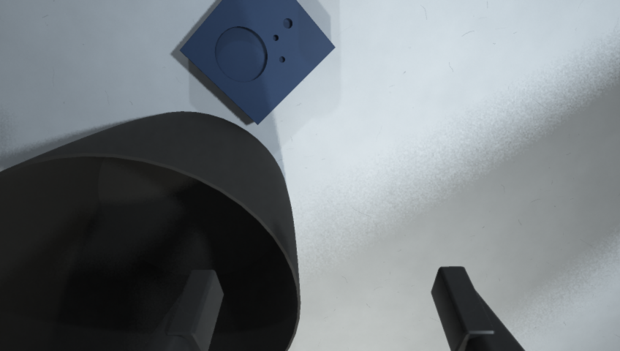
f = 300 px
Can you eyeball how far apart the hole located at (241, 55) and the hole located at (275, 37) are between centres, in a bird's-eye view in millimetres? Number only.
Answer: 33
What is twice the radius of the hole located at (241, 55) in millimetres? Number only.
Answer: 44
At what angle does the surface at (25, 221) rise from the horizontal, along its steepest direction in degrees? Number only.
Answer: 88
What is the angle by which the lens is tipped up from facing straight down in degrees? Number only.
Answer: 23
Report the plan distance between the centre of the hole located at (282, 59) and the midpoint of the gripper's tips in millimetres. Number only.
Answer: 69
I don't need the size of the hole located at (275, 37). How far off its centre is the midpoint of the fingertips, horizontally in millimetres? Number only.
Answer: 86
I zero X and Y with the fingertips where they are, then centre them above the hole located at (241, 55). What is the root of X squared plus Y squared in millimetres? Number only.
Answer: 86
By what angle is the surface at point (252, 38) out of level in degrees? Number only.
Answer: 0
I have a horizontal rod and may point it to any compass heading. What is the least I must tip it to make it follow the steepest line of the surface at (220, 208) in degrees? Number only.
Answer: 0
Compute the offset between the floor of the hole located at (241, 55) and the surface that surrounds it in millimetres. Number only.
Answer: 5
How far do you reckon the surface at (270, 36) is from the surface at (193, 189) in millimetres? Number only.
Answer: 174
